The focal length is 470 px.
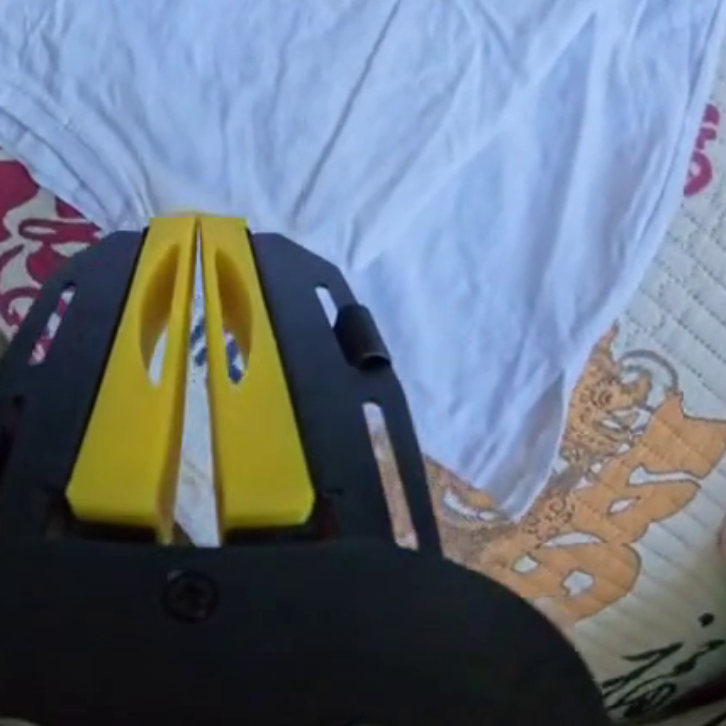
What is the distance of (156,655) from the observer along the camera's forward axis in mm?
45

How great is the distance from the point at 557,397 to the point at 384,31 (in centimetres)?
16.3

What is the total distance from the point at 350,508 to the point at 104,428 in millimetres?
38

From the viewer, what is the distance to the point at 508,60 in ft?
0.53

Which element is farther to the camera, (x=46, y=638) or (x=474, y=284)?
(x=474, y=284)

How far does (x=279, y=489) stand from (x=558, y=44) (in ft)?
0.62

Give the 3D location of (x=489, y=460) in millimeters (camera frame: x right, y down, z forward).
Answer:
(55, 43, 211)

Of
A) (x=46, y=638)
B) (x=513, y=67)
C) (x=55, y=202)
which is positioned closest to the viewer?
(x=46, y=638)

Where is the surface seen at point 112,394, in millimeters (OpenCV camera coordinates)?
(-39, 7, 69)

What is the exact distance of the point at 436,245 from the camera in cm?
19.0

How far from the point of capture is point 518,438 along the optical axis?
8.18 inches

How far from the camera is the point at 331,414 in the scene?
78mm

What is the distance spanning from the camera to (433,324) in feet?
0.65

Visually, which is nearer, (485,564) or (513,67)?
(513,67)

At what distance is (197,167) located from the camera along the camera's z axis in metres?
0.19

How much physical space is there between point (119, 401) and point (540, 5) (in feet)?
0.66

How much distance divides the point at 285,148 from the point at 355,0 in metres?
0.07

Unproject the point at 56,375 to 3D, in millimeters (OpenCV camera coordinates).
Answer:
(-49, 4, 67)

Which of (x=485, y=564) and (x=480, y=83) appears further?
(x=485, y=564)

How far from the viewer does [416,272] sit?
7.62 inches

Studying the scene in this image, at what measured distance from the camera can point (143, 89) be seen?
0.18 m

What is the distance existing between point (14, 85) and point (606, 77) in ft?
0.97

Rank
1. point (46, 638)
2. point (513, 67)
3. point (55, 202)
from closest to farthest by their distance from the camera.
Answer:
point (46, 638) < point (513, 67) < point (55, 202)
